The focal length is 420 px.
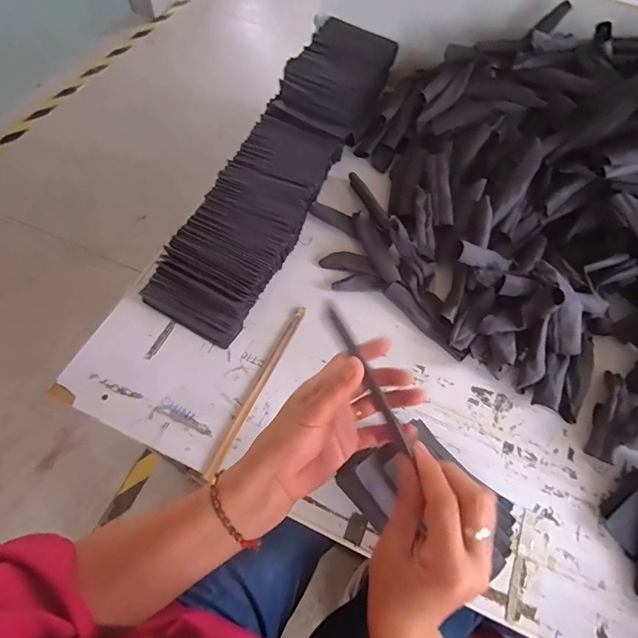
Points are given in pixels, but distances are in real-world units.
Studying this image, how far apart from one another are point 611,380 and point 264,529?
1.818 feet

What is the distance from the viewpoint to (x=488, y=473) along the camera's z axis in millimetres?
540

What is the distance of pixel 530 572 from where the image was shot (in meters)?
0.495

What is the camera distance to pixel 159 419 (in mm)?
550

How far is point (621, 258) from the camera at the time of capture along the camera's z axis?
649 millimetres

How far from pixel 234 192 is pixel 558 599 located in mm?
701

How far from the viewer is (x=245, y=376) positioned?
1.915 ft

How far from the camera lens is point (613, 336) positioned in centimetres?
64.6

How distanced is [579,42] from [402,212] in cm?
43.0

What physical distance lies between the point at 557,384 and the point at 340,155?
54.4 centimetres

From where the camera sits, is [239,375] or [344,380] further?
[239,375]

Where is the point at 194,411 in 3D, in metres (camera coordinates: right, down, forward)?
(-0.166, 0.123, 0.557)

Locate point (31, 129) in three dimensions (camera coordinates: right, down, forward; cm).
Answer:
(-134.7, -88.8, 196.6)

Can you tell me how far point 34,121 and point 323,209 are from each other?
1938mm

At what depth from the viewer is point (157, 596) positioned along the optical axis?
33.5cm

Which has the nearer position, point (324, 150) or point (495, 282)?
point (495, 282)

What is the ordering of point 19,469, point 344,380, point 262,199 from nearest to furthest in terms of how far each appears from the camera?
point 344,380
point 262,199
point 19,469

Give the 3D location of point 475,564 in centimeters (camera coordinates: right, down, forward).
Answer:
(9.8, 15.5, 26.4)

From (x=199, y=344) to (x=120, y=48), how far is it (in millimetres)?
2370

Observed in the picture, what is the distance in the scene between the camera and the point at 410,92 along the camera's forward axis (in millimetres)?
824

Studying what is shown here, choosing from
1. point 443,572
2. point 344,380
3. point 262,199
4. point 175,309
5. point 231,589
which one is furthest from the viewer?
point 262,199

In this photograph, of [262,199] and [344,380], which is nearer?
[344,380]

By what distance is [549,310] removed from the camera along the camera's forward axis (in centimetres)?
57.9
